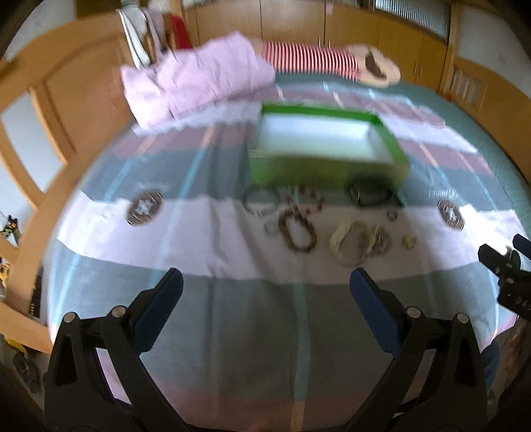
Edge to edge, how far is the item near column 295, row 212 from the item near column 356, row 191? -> 4 inches
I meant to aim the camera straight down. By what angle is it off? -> 37 deg
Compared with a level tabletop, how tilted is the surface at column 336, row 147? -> 0 deg
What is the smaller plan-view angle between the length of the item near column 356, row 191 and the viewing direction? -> 83 deg
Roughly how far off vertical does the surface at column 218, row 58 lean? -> 63 deg
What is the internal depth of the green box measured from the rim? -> 3 inches
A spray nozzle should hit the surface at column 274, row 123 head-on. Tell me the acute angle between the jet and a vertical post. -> 84 deg
